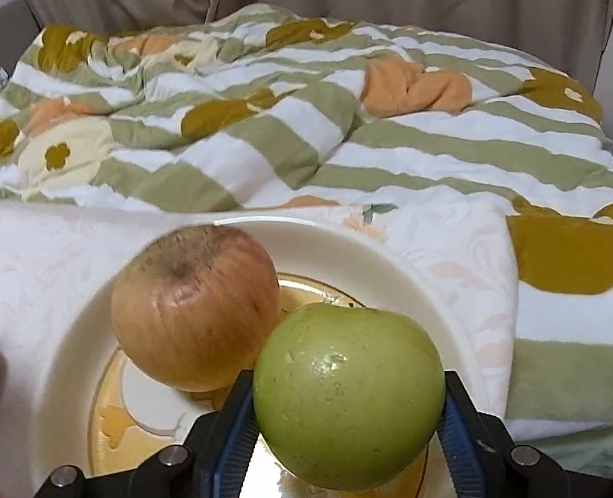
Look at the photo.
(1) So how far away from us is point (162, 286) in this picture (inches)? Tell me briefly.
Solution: 5.1 inches, roughly.
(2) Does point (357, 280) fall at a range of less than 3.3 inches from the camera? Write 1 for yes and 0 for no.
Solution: 0
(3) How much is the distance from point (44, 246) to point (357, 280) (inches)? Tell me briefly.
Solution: Somewhere around 9.8 inches.
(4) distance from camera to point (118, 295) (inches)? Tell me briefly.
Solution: I'd estimate 5.5 inches.
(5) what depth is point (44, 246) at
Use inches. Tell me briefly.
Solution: Roughly 10.2 inches from the viewpoint.
